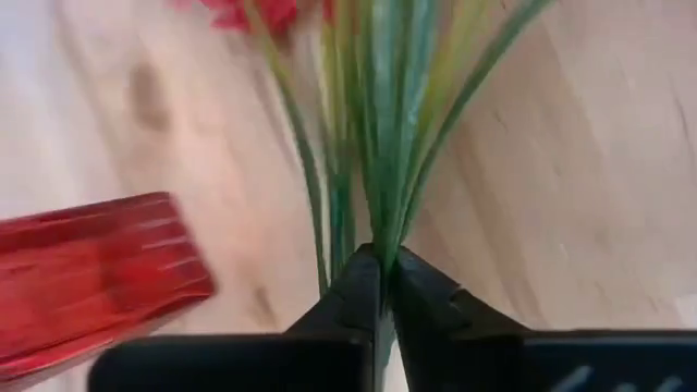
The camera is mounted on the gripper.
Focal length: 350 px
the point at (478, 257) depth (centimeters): 12.3
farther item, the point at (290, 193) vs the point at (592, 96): point at (290, 193)
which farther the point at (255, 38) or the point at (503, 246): point at (255, 38)
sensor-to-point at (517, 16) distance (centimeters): 11.5
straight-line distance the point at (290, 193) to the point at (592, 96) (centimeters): 11.0
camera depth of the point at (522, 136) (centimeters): 11.7
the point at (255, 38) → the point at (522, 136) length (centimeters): 10.9
